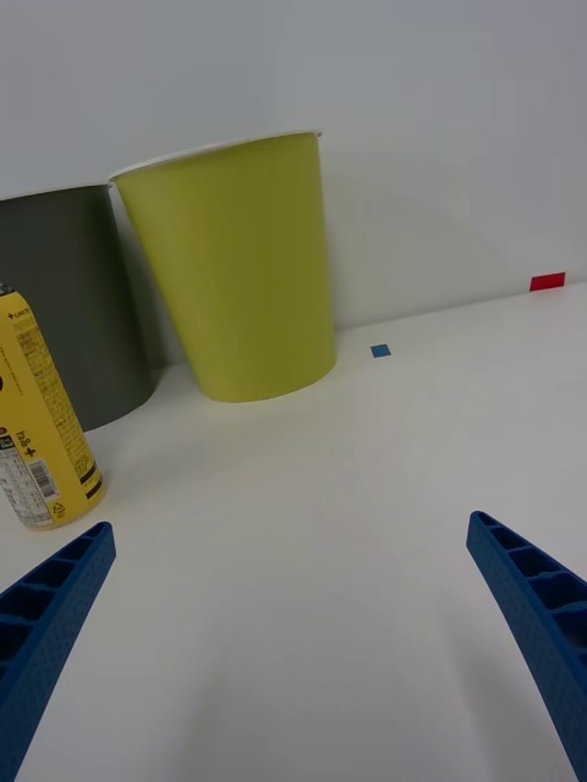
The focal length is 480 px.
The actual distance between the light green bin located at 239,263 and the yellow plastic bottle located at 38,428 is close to 208 mm.
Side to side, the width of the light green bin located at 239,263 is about 167 mm.
